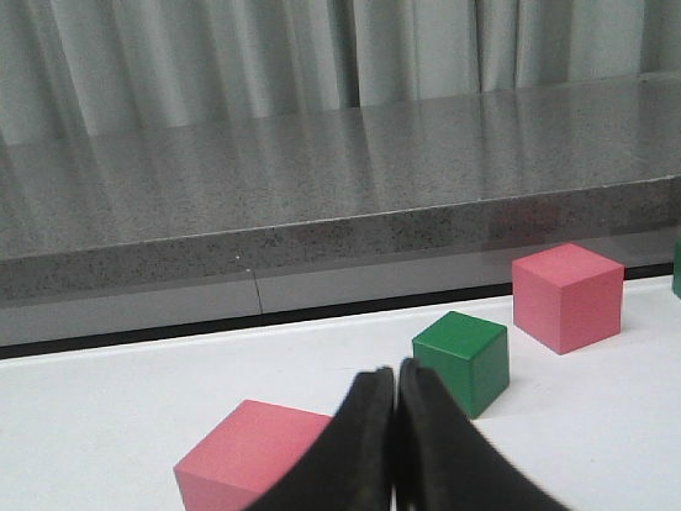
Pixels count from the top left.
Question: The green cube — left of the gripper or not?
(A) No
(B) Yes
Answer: A

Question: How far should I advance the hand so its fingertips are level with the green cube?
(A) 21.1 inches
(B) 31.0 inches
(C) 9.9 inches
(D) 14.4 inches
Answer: C

